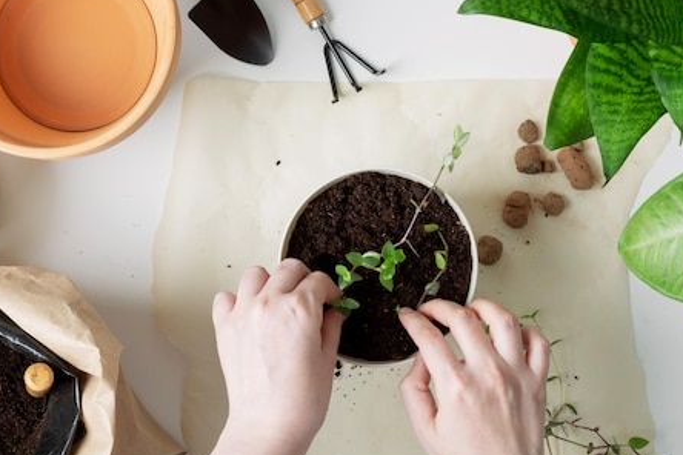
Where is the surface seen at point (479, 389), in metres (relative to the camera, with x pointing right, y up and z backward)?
(0.11, -0.13, -0.68)

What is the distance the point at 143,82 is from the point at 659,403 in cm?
66

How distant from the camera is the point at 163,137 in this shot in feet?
3.11

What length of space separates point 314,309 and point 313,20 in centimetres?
35

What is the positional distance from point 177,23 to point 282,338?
33cm

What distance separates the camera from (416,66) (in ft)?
3.07

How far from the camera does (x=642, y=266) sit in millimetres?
589

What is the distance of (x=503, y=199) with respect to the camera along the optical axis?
92cm

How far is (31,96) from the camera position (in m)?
0.94

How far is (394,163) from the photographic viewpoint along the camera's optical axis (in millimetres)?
934

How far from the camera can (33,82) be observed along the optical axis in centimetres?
94

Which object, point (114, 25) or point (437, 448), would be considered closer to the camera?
point (437, 448)

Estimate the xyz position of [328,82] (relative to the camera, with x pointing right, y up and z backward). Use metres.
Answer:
(-0.01, 0.16, -0.94)

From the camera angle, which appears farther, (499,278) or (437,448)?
(499,278)

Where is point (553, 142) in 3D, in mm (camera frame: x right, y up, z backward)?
(173, 70, -684)

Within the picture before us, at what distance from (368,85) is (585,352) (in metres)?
0.38

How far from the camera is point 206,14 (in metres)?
0.93

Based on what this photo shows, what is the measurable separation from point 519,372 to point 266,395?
0.21 metres

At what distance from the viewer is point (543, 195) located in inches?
35.9

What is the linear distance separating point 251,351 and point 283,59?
0.37m
